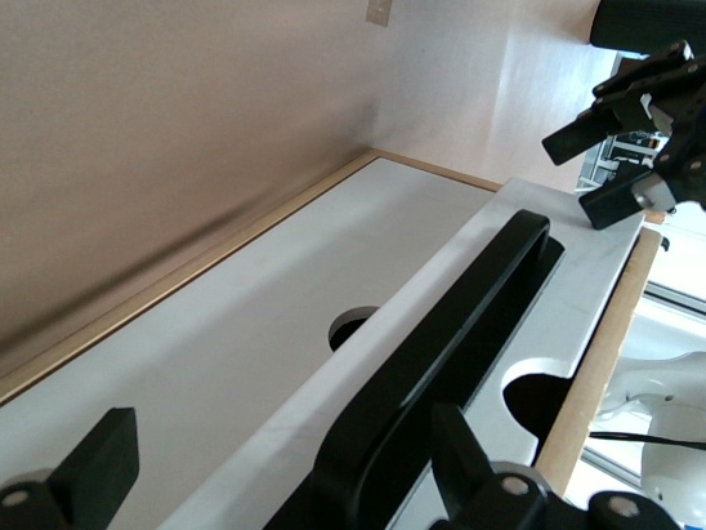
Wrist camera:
Q: What is the forward (approach-axis) distance from the jaw tips to the handle at <443, 338>? Answer in a sentence.
A: Counting only the direction the gripper points, the handle at <443, 338> is ahead of the jaw tips by 2.6 centimetres.
Q: Estimate how far the handle at <443, 338> sits to the left or right of the gripper tips. Answer in a sentence.
A: The left-right offset of the handle at <443, 338> with respect to the end effector is 5.8 centimetres to the right.
Q: For the tool to point directly at the handle at <443, 338>, does it move up or down in the camera picture? Answer in a sentence.
A: To point straight at the handle at <443, 338>, the robot's hand shifts in its camera picture up.
